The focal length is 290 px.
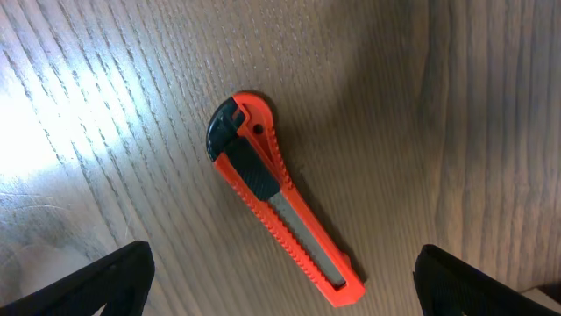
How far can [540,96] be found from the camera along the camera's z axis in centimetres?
16.8

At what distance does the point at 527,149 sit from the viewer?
17.8 centimetres

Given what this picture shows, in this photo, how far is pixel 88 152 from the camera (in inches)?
5.35

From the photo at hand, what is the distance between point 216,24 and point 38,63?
7.9cm

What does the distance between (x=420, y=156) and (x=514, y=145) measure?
0.064 m

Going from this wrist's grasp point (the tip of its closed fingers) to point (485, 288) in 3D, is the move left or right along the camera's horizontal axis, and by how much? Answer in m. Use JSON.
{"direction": "right", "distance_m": 0.049}

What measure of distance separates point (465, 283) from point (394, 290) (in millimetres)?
141

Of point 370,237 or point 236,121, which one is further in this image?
point 370,237

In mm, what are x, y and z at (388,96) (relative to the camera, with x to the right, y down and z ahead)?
(57, -33, 152)

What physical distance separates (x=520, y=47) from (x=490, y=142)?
0.054 metres

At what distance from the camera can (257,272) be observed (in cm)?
17.3

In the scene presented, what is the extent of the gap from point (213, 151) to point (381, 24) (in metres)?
0.104

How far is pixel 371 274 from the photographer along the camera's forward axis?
0.188 m

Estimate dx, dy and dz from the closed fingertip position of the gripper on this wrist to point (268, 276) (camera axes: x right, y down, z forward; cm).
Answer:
(-0.8, 3.9, 8.0)

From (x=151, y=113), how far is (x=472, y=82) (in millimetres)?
171

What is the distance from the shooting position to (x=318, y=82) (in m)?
0.144

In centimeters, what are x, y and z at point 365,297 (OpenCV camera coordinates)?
(5.6, 9.4, 19.3)

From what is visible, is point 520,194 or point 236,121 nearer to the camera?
point 236,121

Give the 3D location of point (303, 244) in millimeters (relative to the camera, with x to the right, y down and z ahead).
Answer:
(12, 49, 164)

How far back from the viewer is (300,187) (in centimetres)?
16.0

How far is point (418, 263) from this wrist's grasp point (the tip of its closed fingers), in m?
0.047

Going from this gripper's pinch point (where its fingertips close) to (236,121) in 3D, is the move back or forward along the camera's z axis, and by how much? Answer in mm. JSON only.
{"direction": "forward", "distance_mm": 39}

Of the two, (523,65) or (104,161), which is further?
(523,65)

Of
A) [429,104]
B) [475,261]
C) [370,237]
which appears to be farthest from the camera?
[475,261]

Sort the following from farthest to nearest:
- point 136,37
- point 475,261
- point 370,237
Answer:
1. point 475,261
2. point 370,237
3. point 136,37

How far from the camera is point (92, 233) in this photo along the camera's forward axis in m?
0.148

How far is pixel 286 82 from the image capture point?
141mm
